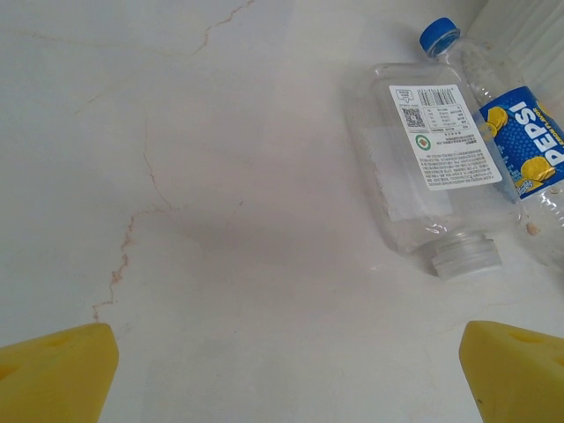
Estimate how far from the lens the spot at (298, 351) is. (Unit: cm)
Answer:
21.4
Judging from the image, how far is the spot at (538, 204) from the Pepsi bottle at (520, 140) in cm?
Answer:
5.0
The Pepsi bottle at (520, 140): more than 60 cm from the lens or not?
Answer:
Nope.
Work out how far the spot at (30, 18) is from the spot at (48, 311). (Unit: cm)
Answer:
23.3
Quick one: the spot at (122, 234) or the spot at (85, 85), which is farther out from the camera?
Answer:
spot at (85, 85)
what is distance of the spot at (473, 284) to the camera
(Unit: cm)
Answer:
25.7
